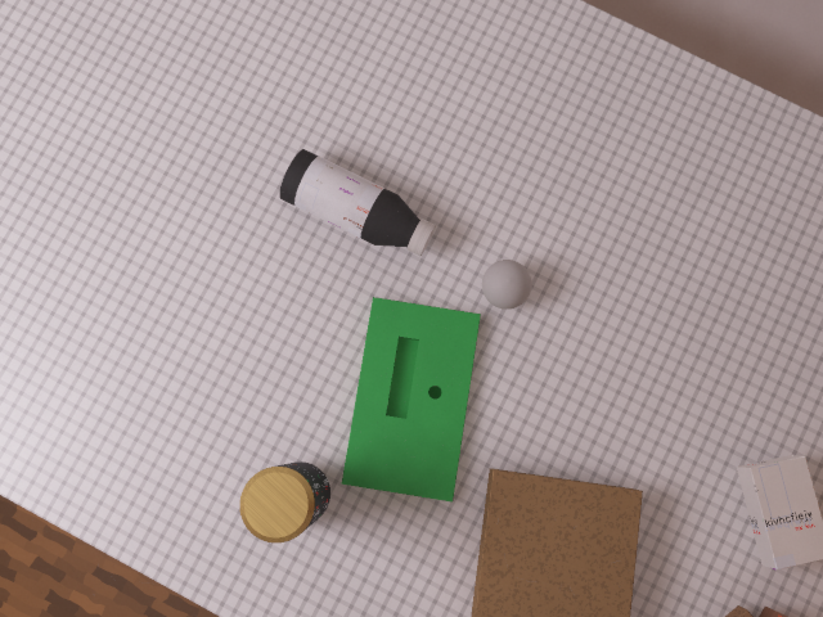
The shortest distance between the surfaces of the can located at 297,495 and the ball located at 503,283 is 0.20 m.
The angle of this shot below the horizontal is 81°.
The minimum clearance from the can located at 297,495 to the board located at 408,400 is 0.01 m.
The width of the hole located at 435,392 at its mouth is 0.01 m.
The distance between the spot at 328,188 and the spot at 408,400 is 0.19 m.
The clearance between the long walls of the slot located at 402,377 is 0.02 m.
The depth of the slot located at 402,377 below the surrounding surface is 0.01 m.
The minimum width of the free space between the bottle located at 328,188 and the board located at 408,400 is 0.04 m.
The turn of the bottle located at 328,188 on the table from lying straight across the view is 27°.
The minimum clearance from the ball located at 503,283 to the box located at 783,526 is 0.23 m.
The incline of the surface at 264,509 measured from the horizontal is 0°.
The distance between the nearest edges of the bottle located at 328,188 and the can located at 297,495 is 0.19 m.
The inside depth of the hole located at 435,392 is 0.01 m.
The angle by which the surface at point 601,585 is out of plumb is 90°.
